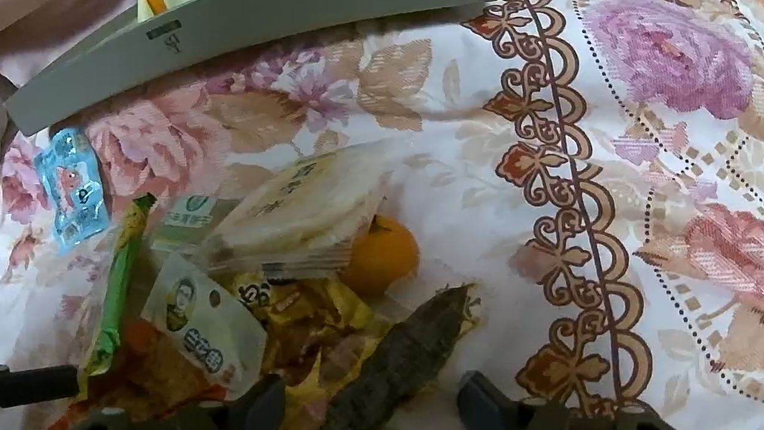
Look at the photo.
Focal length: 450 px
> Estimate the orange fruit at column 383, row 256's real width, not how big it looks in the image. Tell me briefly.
About 3.4 centimetres across.
